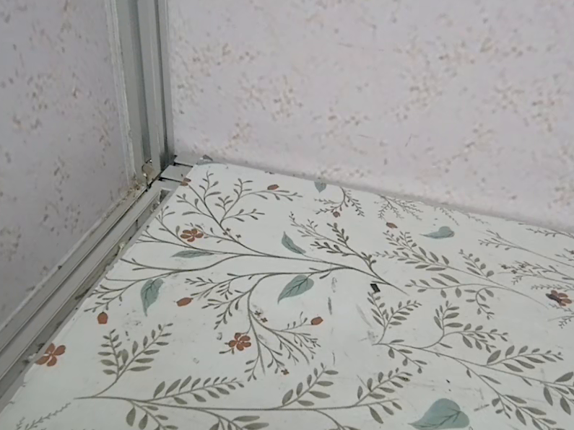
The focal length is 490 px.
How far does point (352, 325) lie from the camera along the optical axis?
300 mm

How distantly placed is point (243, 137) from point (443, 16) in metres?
0.194

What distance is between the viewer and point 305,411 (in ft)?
0.806

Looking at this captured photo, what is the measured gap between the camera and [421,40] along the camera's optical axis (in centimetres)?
41.1

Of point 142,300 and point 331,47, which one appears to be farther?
point 331,47

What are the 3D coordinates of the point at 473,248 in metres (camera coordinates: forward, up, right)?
(0.377, -0.026, 0.140)

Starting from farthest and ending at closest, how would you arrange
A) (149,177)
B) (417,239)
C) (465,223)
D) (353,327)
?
(149,177), (465,223), (417,239), (353,327)

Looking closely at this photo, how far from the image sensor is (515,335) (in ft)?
1.003

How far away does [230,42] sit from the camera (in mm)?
446

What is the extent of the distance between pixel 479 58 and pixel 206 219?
24.2 cm

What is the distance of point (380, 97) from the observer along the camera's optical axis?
0.436m

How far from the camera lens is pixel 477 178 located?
44.8 centimetres

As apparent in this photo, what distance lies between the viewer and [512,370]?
28.2 centimetres

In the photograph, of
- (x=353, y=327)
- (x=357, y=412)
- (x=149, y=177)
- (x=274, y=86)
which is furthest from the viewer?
(x=149, y=177)

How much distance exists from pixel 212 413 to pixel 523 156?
33.5cm

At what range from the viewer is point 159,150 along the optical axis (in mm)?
484

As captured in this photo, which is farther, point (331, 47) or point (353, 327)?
point (331, 47)

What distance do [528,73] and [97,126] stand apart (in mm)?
348

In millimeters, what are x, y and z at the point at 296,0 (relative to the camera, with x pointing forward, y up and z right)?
(419, 156, 5)

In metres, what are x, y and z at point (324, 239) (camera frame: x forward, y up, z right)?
(0.372, -0.019, 0.026)

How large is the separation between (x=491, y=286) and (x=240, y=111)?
26.5cm

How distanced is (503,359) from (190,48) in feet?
1.150

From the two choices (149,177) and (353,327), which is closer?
(353,327)
